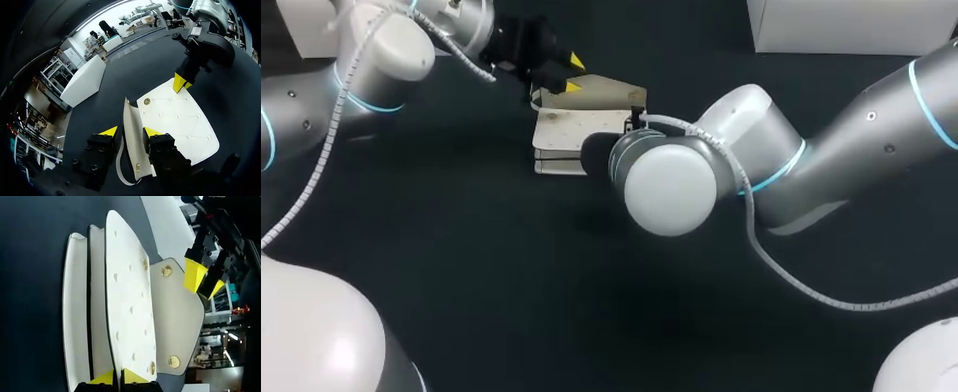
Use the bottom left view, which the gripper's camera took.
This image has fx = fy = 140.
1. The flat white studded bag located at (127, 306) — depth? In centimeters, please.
Depth: 12.6 cm.
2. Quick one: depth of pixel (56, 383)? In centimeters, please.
That's 9.1 cm.
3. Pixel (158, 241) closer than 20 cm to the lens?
No.
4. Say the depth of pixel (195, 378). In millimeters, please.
About 3195 mm from the camera.
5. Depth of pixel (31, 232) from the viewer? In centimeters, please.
That's 10.3 cm.
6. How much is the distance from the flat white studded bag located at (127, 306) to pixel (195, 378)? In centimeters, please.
I get 442.0 cm.
